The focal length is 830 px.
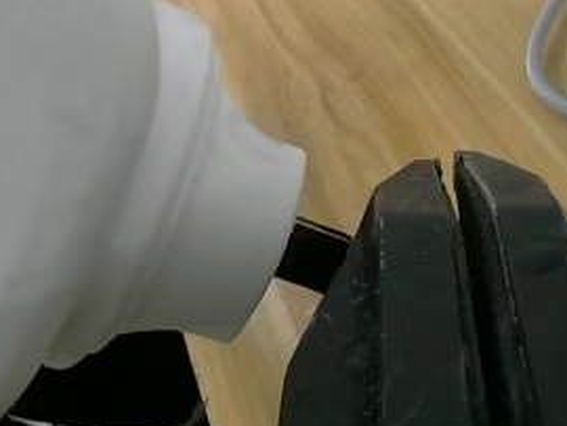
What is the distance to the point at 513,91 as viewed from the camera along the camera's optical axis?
356 mm

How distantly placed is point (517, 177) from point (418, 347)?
1.00 inches

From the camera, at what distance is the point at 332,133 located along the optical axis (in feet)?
1.329

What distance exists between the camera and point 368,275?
0.073 meters

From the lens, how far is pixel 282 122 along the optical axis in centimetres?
42.9

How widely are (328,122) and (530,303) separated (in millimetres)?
347

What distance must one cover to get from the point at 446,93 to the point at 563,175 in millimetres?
77

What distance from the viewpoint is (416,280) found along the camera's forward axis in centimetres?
7.1

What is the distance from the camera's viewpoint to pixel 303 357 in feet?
0.226

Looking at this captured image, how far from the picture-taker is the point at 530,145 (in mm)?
339

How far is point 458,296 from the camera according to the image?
69 mm

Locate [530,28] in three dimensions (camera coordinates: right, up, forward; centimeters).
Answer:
(11.7, 8.6, 36.7)

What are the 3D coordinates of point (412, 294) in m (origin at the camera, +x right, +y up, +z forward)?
(0.011, -0.007, 0.070)

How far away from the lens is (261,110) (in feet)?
1.448

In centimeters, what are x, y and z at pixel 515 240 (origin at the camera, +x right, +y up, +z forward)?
(2.1, -0.3, 7.2)
